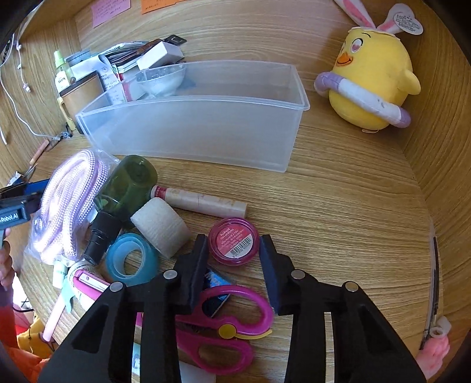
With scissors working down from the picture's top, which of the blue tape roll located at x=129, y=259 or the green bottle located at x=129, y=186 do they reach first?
the green bottle
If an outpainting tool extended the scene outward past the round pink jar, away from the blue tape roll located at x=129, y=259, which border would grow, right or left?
right
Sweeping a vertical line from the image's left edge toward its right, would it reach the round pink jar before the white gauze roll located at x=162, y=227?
no
